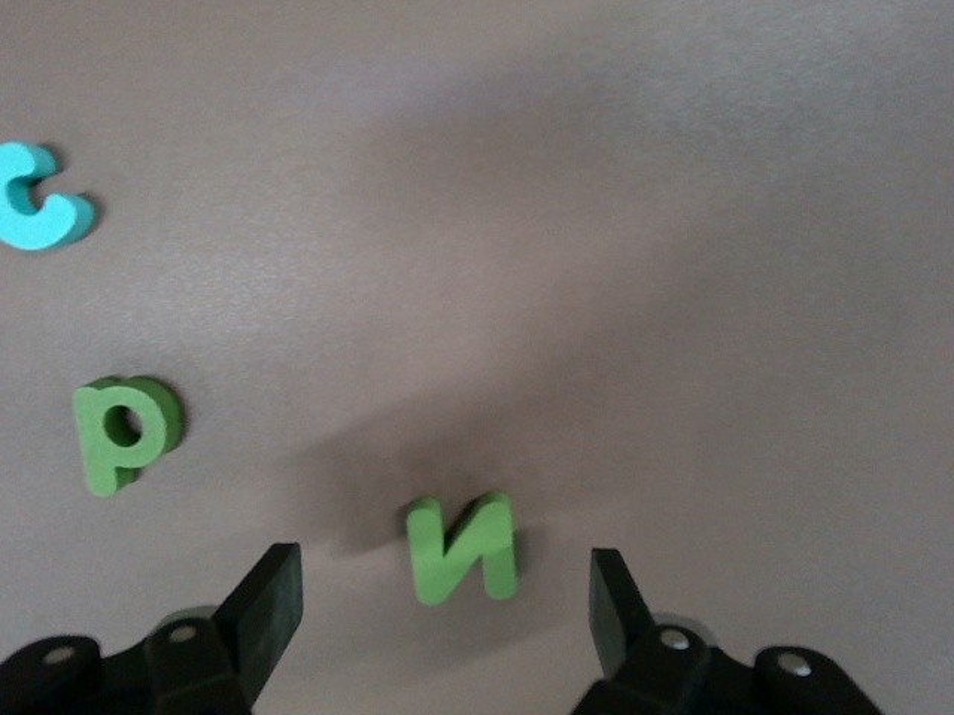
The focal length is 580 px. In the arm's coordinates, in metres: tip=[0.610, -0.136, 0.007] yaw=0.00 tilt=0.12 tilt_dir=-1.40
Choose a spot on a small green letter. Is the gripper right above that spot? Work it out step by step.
Small green letter: pixel (117, 450)
Spot straight below the gripper: (446, 569)
Offset right in the image ≈ -0.091 m
Offset up in the image ≈ 0.039 m
Image right, in the arm's axes = (cos(yaw), sin(yaw)) = (cos(0.00), sin(0.00)) = (1.000, 0.000)
Image up, in the arm's axes = (-sin(yaw), cos(yaw)) = (0.000, 1.000)
Move = offset right × image right + offset up × image up = -0.091 × (1.000, 0.000) + 0.039 × (0.000, 1.000) = (-0.091, 0.039) m
Target = tip + move = (0.610, -0.136) + (-0.091, 0.039) = (0.519, -0.097) m
Distance to move = √((-0.091)² + 0.039²) = 0.099 m
Lined up (within 0.02 m)? 0.099 ≥ 0.02, so no
